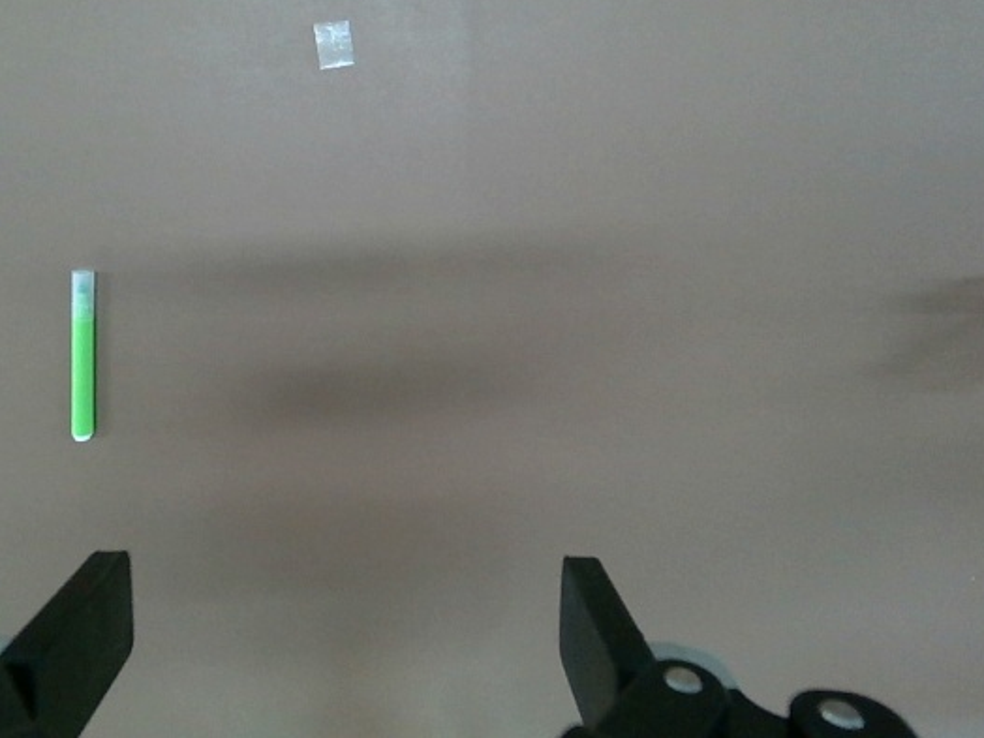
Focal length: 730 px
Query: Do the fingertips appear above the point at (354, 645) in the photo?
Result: Yes.
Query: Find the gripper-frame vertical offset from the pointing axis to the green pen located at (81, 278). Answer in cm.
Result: In the gripper frame, the vertical correction needed to align with the green pen located at (81, 278) is 4.2 cm up.
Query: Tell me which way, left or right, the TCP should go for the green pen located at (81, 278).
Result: I'm going with left.
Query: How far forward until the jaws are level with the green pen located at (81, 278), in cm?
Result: Estimated 37.0 cm.
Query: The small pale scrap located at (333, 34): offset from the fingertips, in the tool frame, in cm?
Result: It's 3.2 cm to the left, 21.1 cm up and 35.3 cm forward.
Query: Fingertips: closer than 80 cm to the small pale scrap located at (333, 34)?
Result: Yes.
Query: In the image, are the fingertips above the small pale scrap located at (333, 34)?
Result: No.
